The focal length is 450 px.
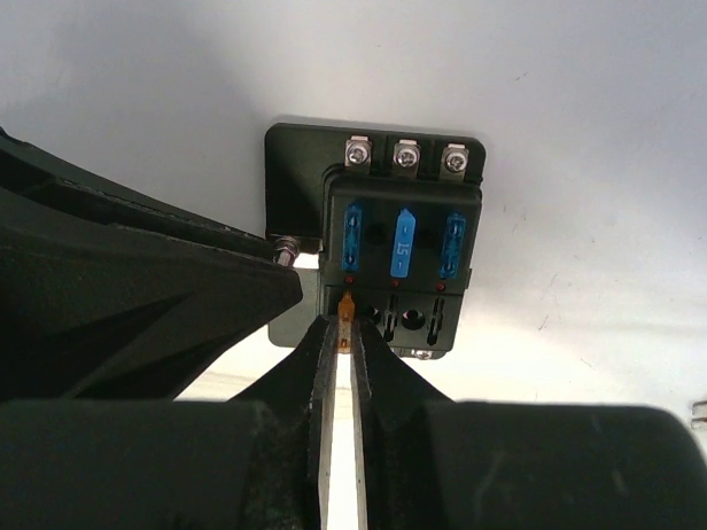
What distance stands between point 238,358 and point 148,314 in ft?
0.276

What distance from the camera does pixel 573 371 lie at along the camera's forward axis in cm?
18.0

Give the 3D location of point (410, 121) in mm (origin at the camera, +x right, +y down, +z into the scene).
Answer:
(18, -45, 142)

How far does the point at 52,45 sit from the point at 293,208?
0.294 ft

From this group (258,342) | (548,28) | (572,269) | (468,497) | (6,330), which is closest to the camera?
(468,497)

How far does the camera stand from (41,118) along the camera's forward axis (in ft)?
0.492

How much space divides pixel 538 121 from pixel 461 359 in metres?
0.094

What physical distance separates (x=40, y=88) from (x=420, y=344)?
0.152 meters

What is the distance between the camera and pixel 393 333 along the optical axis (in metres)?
0.155

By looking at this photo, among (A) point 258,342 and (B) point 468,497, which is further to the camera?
(A) point 258,342

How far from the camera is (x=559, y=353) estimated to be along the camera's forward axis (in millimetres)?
176

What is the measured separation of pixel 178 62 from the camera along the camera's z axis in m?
0.139

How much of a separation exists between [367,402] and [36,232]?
71 mm

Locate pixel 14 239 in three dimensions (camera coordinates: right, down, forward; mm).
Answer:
(-63, -5, 83)

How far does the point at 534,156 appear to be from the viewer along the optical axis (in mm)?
144

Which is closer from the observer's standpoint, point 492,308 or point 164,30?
point 164,30

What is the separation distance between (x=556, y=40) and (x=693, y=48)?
38 millimetres

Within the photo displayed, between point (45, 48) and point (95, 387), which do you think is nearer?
point (95, 387)

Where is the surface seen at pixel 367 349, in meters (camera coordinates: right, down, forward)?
(0.003, 0.020, 0.108)

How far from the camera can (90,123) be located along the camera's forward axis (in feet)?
0.490

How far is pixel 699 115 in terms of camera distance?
0.442 ft

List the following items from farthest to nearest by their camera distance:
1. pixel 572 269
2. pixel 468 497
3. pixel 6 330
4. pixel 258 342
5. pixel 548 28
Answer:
pixel 258 342 > pixel 572 269 > pixel 548 28 > pixel 6 330 > pixel 468 497

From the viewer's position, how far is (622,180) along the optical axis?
5.71 inches
